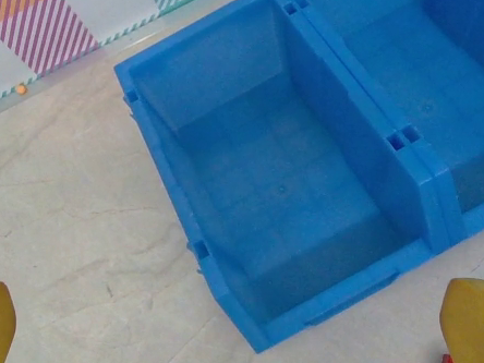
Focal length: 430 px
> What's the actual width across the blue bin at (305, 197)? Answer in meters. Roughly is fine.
0.15 m
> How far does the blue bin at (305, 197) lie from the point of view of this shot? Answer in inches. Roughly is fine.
15 in
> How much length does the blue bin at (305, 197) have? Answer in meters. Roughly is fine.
0.24 m
